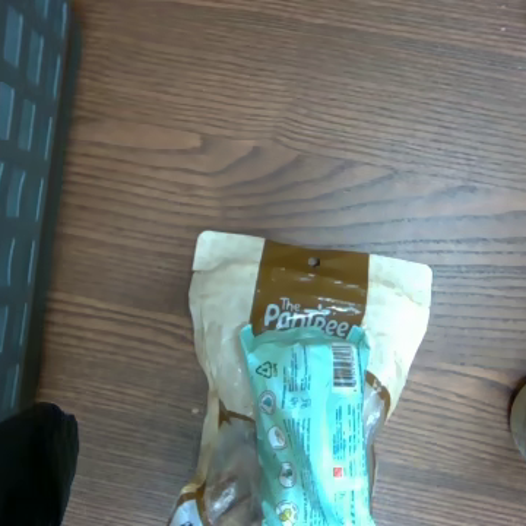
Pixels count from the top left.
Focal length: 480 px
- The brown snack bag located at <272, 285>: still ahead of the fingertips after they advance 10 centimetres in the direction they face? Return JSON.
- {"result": true}
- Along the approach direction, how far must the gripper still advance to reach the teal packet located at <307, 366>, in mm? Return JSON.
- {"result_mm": 143}
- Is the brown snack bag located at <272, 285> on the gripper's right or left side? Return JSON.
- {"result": "left"}
